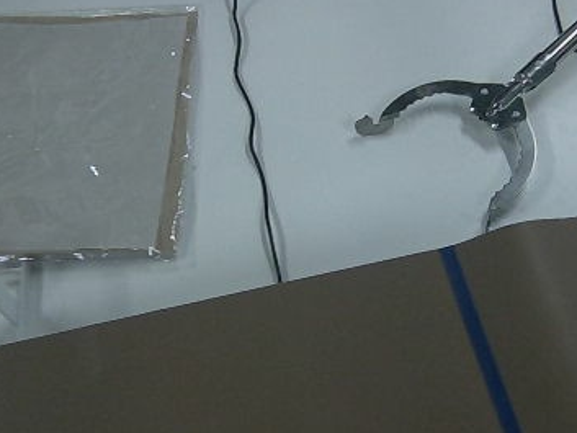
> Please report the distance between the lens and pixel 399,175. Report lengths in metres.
Pixel 399,175 sits about 0.647 m away.
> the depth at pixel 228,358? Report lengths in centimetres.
Pixel 228,358 sits about 47.3 cm away.
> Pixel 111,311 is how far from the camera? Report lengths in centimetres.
About 61.5 cm from the camera.
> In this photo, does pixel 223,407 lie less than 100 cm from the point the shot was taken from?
Yes.
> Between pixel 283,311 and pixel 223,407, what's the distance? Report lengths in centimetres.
I get 7.0 cm.
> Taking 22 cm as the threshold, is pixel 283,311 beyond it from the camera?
Yes.
